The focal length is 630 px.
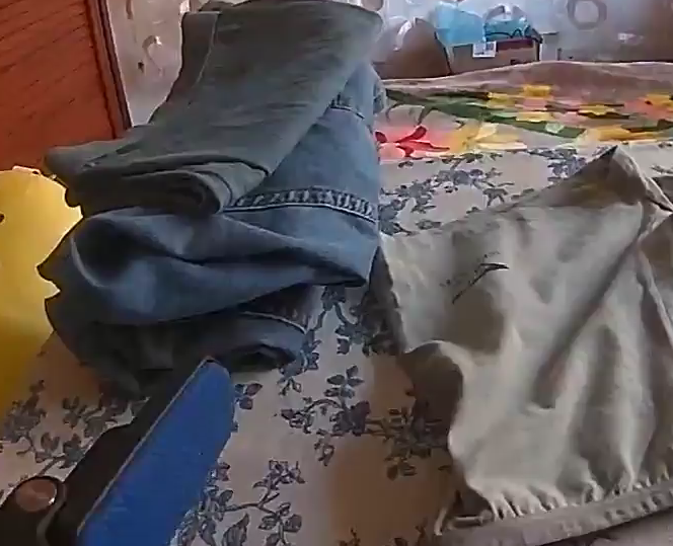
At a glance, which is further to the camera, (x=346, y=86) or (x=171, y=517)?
(x=346, y=86)

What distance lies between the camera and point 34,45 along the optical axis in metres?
0.971

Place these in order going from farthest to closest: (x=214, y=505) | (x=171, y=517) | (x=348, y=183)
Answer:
1. (x=348, y=183)
2. (x=214, y=505)
3. (x=171, y=517)

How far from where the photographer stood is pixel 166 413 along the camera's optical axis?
0.313 ft

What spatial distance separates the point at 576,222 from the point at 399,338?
0.154 metres

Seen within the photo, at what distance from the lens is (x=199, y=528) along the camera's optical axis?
0.830 feet

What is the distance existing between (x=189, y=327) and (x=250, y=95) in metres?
0.137

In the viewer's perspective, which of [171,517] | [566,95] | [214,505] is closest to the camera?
[171,517]

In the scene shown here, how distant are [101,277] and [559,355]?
0.220 metres

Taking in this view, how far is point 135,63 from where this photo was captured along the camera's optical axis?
212.5 cm

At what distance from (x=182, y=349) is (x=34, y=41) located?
916mm

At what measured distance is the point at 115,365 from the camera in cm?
31.7

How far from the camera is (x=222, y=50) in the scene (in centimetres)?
40.7

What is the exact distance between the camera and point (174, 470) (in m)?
0.095

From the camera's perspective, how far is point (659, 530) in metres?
0.211

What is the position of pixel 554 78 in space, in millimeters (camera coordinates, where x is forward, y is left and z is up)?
(1325, -494, 447)

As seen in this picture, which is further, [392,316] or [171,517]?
[392,316]

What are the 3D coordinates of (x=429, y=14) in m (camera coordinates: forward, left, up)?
(1.974, -0.291, 0.871)

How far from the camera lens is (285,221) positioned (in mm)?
309

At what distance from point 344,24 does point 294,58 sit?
4.9 centimetres

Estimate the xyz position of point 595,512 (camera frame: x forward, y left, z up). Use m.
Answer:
(0.218, -0.095, -0.097)

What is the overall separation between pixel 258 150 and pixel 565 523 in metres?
0.224

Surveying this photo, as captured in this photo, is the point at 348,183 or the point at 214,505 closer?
the point at 214,505
